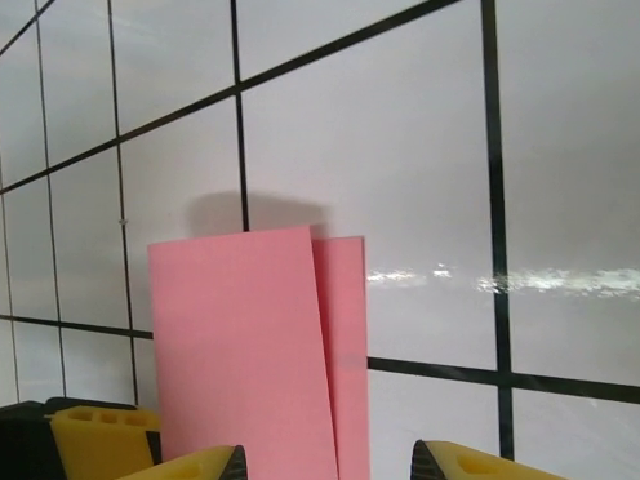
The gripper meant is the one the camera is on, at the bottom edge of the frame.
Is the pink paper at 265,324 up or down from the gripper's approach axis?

It's down in the gripper's frame.

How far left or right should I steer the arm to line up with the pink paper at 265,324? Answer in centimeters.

It comes to 2.1cm to the left.

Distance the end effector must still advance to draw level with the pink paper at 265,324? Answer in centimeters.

I'd say 8.8cm.

